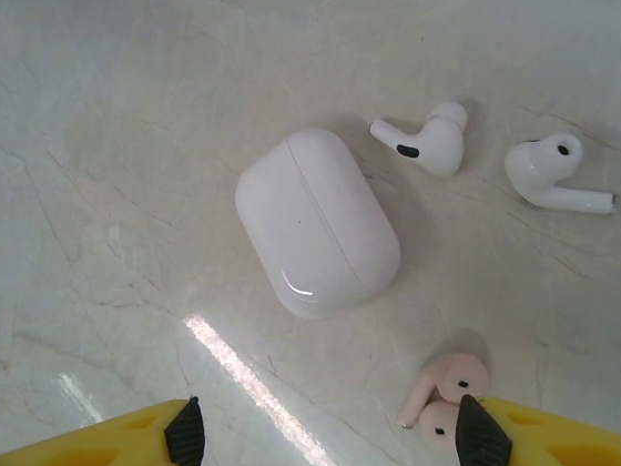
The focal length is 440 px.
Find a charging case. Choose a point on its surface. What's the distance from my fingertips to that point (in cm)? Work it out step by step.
Where the fingertips would meet: pixel (328, 421), depth ≈ 9.3 cm
Charging case: pixel (316, 222), depth ≈ 13.7 cm
Forward = object depth − fingertip depth = 13.7 − 9.3 = 4.4 cm
Right of the fingertips ≈ -0.3 cm
Down from the fingertips ≈ -4.6 cm
Total distance = √(forward² + right² + down²) = √(4.4² + (-0.3)² + (-4.6)²) = 6.4 cm
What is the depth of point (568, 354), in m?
0.129
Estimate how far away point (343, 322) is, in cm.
15.4
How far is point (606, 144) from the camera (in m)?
0.127
